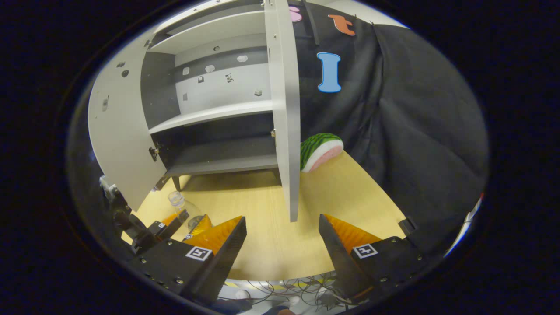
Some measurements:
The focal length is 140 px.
Query: What depth does the camera see point x=203, y=159 at?
Options: 25 cm | 54 cm | 12 cm | 115 cm
Result: 54 cm
Query: How far is point x=223, y=120 from me, looking through this camera?
Options: 63 cm | 120 cm | 33 cm
Result: 63 cm
Query: Quick one: point x=250, y=144 nearer the lens than point x=240, y=220?
Options: Yes | No
Result: No
Query: What's the distance to point x=249, y=64 from the camera position?
Options: 49 cm | 23 cm
Result: 49 cm
Query: What is the depth value of point x=226, y=210?
Options: 20 cm | 9 cm | 4 cm | 44 cm
Result: 44 cm
Query: distance from point x=250, y=144 to point x=226, y=210?
Options: 34 cm | 72 cm
Result: 34 cm
Query: please estimate depth for point x=248, y=58
Options: 47 cm | 91 cm
Result: 47 cm
